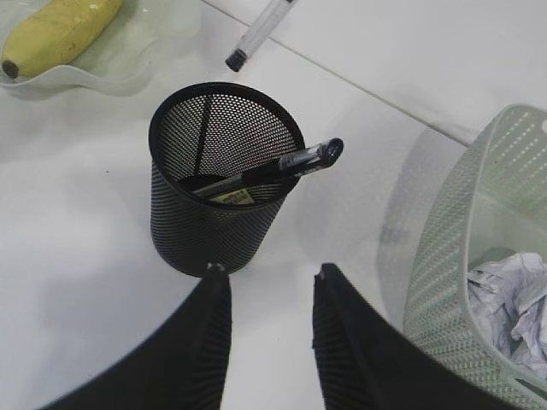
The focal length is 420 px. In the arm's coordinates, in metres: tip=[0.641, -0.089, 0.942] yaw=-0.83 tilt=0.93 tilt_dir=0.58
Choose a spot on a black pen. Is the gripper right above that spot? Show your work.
Black pen: pixel (274, 170)
Going straight down, the gripper lands at: (212, 351)
Error right in the picture ≈ 0.018 m
Error up in the picture ≈ 0.077 m
Picture right, in the arm's axes = (cos(yaw), sin(yaw)) = (cos(-0.83), sin(-0.83)) = (0.675, -0.738)
Picture up, in the arm's axes = (-sin(yaw), cos(yaw)) = (0.738, 0.675)
Move = error right × picture right + error up × picture up = 0.018 × (0.675, -0.738) + 0.077 × (0.738, 0.675) = (0.069, 0.039) m
Target = tip + move = (0.641, -0.089) + (0.069, 0.039) = (0.710, -0.050) m
Length of the move = √(0.069² + 0.039²) = 0.079 m
Lined up (within 0.02 m)? 0.079 ≥ 0.02, so no
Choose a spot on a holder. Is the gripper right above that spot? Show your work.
Holder: pixel (218, 184)
Going straight down, the gripper lands at: (212, 351)
Error right in the picture ≈ -0.007 m
Error up in the picture ≈ 0.092 m
Picture right, in the arm's axes = (cos(yaw), sin(yaw)) = (cos(-0.83), sin(-0.83)) = (0.675, -0.738)
Picture up, in the arm's axes = (-sin(yaw), cos(yaw)) = (0.738, 0.675)
Move = error right × picture right + error up × picture up = -0.007 × (0.675, -0.738) + 0.092 × (0.738, 0.675) = (0.063, 0.067) m
Target = tip + move = (0.641, -0.089) + (0.063, 0.067) = (0.704, -0.022) m
Length of the move = √(0.063² + 0.067²) = 0.092 m
Lined up (within 0.02 m)? 0.092 ≥ 0.02, so no
